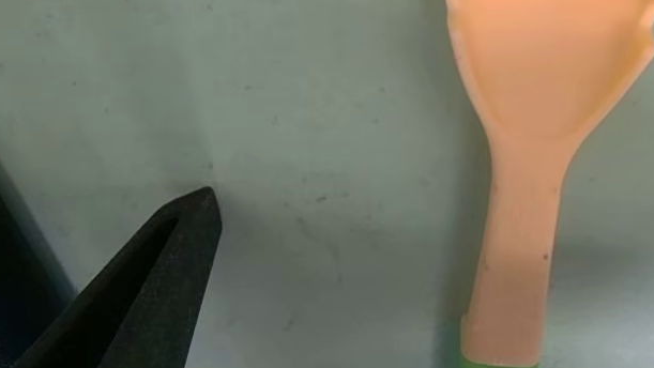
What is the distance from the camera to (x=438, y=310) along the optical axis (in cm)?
12.6

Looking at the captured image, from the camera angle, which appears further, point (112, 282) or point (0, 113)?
point (0, 113)

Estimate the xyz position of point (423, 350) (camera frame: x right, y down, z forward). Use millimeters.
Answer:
(18, 32, 129)

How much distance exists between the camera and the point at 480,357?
0.376ft

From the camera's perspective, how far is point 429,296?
125 mm

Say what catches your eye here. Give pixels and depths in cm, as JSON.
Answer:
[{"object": "slotted spoon", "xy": [530, 173], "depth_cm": 10.5}]

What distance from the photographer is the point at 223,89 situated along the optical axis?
0.118 meters

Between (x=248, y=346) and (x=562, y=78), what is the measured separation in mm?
76

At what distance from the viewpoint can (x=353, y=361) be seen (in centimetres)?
13.2

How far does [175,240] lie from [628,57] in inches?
2.80

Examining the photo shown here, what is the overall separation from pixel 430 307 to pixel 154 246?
0.167 feet

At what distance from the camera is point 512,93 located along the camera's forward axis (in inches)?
4.07

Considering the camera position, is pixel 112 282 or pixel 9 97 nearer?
pixel 112 282

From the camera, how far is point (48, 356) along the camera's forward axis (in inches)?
3.31

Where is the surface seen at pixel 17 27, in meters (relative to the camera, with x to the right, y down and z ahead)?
(-0.048, -0.025, 0.120)

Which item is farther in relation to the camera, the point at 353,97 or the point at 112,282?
the point at 353,97

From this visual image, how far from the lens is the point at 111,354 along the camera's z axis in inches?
3.25
